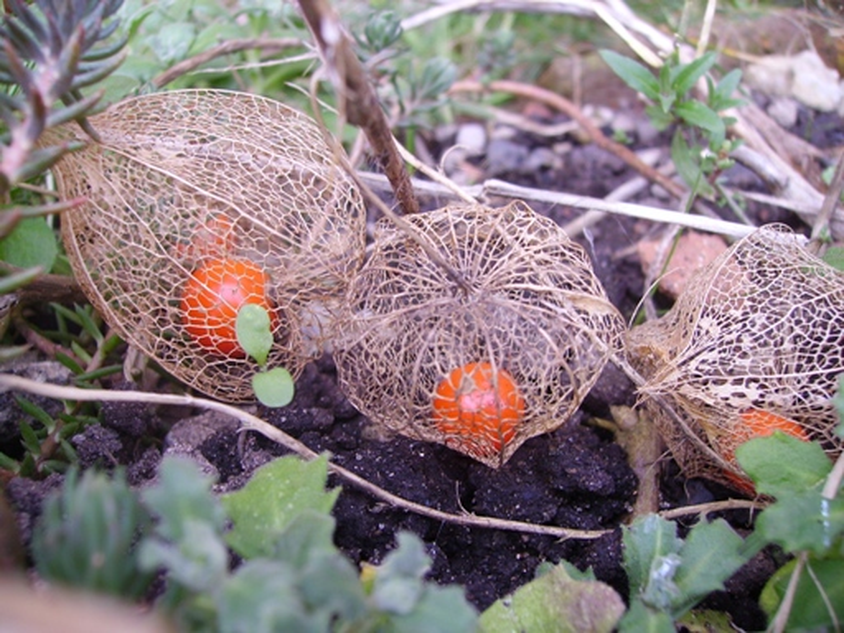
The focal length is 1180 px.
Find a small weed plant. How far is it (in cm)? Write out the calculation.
Location: (686, 112)
Opposite edges: (612, 51), (722, 170)
Apparent span = √((722 - 612)² + (170 - 51)²) = 162 px
Real span ≈ 3.4 cm
Depth = focal length × real span / apparent span = 1180 × 3.4 / 162 = 24.8 cm
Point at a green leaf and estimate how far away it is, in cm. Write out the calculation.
Location: (276, 503)
Opposite edges: (228, 541), (327, 460)
Apparent span = √((327 - 228)² + (541 - 460)²) = 128 px
Real span ≈ 1.9 cm
Depth = focal length × real span / apparent span = 1180 × 1.9 / 128 = 17.5 cm
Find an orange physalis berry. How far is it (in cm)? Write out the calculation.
Location: (478, 409)
Opposite edges: (472, 363), (485, 457)
Apparent span = √((485 - 472)² + (457 - 363)²) = 95 px
Real span ≈ 1.5 cm
Depth = focal length × real span / apparent span = 1180 × 1.5 / 95 = 18.6 cm
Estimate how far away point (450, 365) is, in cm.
19.1
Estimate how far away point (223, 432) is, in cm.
21.3
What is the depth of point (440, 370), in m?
0.193
